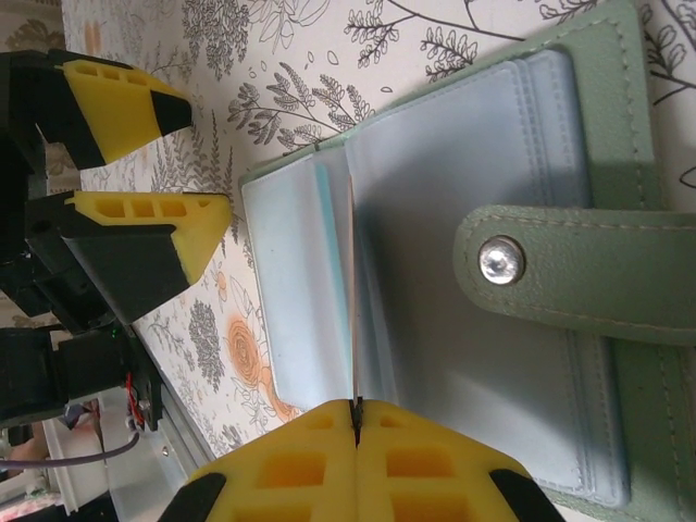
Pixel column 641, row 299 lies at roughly 7.4 cm from the camera.
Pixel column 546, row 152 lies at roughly 8.5 cm from the camera.
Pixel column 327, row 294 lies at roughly 15.2 cm from the camera.
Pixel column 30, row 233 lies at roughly 14.5 cm from the camera.
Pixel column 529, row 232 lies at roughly 8.9 cm from the camera.
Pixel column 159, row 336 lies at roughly 38.1 cm from the camera.
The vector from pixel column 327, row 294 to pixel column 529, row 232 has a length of 8.0 cm.
